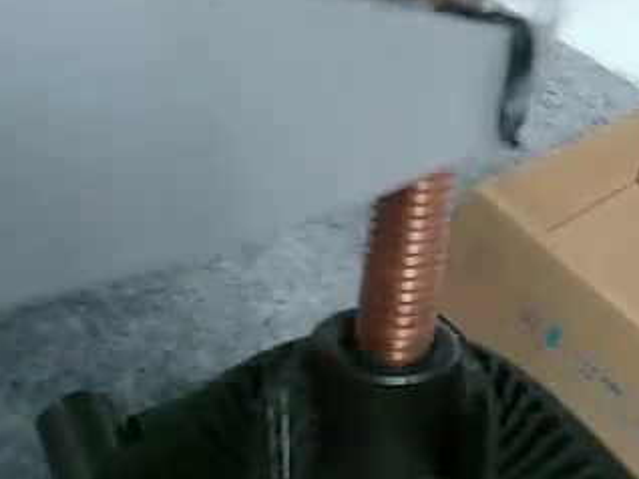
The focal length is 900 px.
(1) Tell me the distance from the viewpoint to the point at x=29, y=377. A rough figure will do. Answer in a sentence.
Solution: Seen from the camera, the point at x=29, y=377 lies at a depth of 25 centimeters.
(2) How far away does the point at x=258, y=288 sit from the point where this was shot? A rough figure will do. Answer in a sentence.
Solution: Relative to the camera, the point at x=258, y=288 sits at a depth of 29 centimeters.
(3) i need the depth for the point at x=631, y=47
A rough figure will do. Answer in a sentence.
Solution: Measured from the camera, the point at x=631, y=47 is 46 centimeters away.
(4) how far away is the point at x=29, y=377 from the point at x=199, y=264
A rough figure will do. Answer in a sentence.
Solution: The segment joining the point at x=199, y=264 and the point at x=29, y=377 has a length of 6 centimeters.
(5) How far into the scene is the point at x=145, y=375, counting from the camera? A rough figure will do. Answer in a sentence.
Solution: The camera is separated from the point at x=145, y=375 by 26 centimeters.
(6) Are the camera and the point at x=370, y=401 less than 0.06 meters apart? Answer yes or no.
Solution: no
